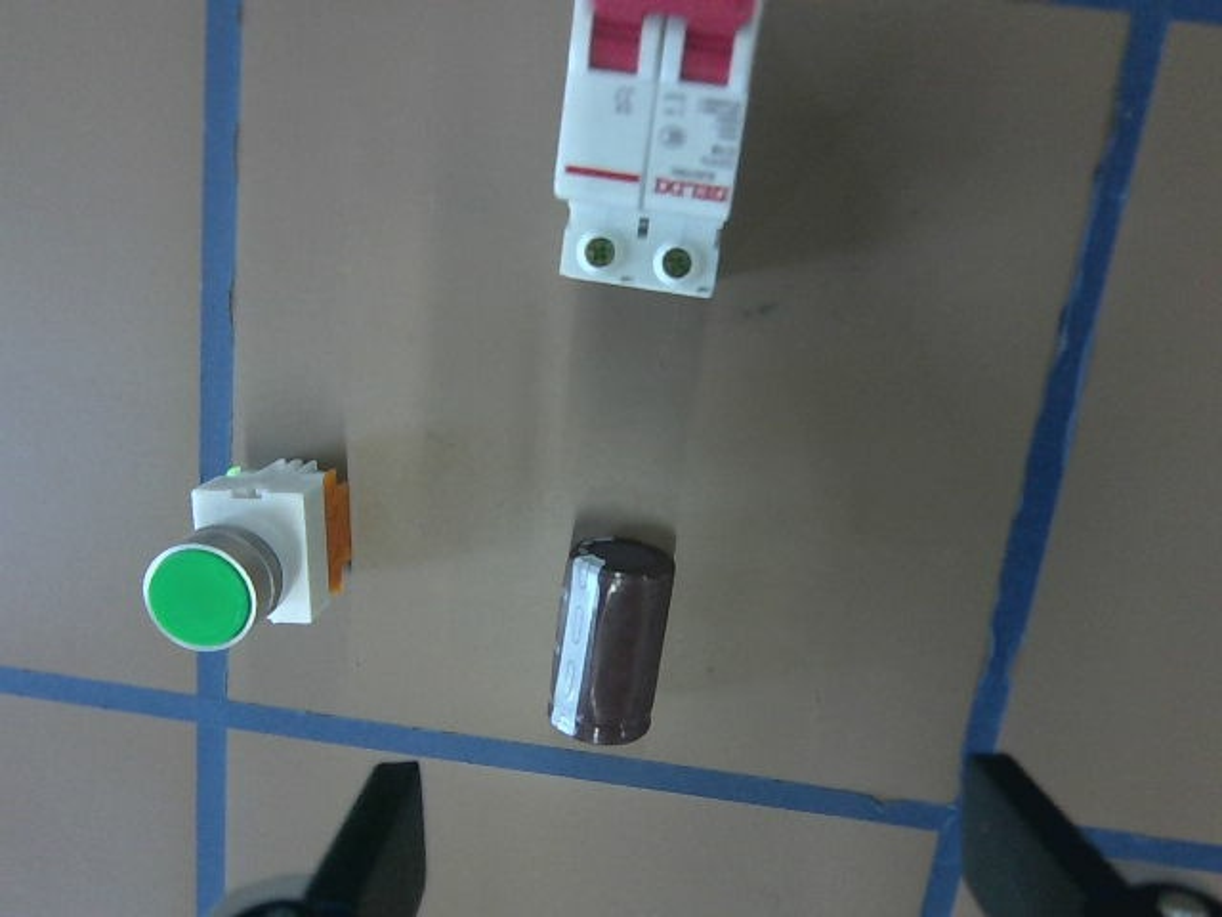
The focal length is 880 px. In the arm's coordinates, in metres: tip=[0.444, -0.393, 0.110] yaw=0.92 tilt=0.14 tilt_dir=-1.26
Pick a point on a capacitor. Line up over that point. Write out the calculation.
Capacitor: at (617, 577)
Spot straight below the gripper: (686, 575)
Error right in the image ≈ -0.019 m
Error up in the image ≈ 0.008 m
Image right, in the arm's axes = (cos(yaw), sin(yaw)) = (cos(0.92), sin(0.92)) = (0.606, 0.796)
Image up, in the arm's axes = (-sin(yaw), cos(yaw)) = (-0.796, 0.606)
Move = error right × image right + error up × image up = -0.019 × (0.606, 0.796) + 0.008 × (-0.796, 0.606) = (-0.018, -0.010) m
New position = tip + move = (0.444, -0.393) + (-0.018, -0.010) = (0.426, -0.403) m
Length of the move = √((-0.018)² + (-0.010)²) = 0.021 m
Lined up to begin with (within 0.02 m)? 0.021 ≥ 0.02, so no
